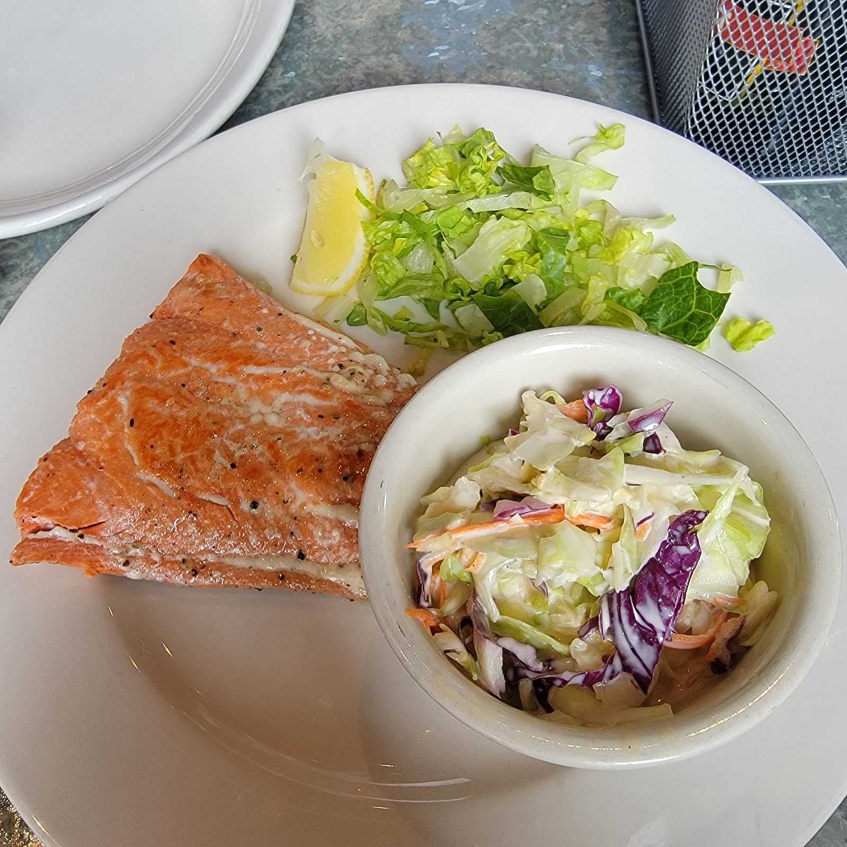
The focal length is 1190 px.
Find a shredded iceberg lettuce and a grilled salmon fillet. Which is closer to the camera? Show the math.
Shredded iceberg lettuce: at (526, 252), depth: about 41.2 cm
Grilled salmon fillet: at (218, 448), depth: about 37.1 cm
Comparison: 37.1 < 41.2
Answer: grilled salmon fillet
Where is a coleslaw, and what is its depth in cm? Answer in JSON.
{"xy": [593, 563], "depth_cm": 30.7}
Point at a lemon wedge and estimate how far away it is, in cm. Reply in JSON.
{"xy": [332, 225], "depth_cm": 41.0}
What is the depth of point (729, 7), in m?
0.410
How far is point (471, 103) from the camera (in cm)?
41.9
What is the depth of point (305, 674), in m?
0.358
